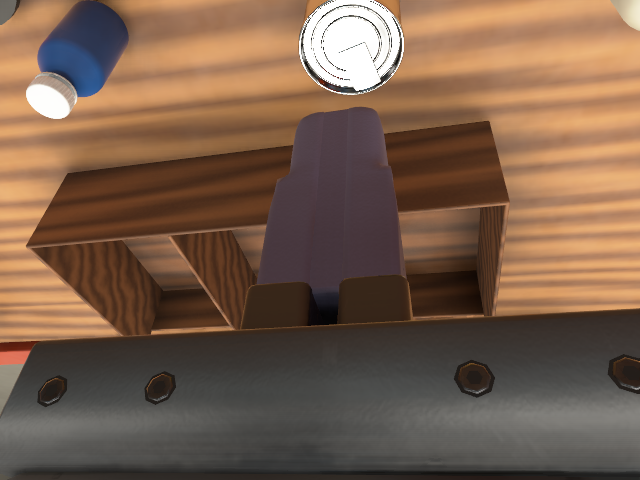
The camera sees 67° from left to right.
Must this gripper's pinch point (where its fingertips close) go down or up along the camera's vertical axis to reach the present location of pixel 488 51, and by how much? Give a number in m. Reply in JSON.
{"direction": "up", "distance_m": 0.098}

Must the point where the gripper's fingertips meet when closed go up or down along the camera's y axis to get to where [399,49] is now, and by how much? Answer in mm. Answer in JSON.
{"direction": "up", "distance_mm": 70}

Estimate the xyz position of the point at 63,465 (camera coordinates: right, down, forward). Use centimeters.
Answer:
(-3.4, 3.0, 6.5)

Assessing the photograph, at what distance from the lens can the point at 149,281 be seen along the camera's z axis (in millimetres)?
511

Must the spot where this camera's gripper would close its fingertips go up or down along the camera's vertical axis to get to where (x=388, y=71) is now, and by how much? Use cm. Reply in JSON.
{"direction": "up", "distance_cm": 6.3}

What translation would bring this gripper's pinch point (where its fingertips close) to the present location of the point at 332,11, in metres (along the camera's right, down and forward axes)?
(-0.002, -0.082, 0.086)

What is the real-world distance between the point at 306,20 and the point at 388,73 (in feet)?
0.156

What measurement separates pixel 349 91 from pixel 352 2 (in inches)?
1.70

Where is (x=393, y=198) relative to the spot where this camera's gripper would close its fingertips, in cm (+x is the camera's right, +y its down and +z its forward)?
(0.6, 1.2, -3.7)

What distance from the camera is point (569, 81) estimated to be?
312 millimetres

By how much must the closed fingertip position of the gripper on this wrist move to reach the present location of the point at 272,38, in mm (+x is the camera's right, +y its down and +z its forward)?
(-38, -107, 173)

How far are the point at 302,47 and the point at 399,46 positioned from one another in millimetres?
46

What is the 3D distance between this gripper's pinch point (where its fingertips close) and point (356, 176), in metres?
0.032

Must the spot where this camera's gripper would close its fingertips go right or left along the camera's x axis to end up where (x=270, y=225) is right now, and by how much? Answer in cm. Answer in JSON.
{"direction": "left", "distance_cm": 1.8}

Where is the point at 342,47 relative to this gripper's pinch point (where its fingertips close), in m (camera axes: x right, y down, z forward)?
(0.003, -0.072, 0.099)

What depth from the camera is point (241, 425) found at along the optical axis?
63mm

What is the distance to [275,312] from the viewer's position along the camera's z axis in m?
0.079

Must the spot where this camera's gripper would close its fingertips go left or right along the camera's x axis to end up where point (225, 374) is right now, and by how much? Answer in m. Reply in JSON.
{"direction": "left", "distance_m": 0.021}

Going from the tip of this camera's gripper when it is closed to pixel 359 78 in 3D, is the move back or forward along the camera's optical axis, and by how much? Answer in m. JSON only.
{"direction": "forward", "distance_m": 0.109}

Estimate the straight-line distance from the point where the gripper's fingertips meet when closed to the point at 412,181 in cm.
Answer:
19.5
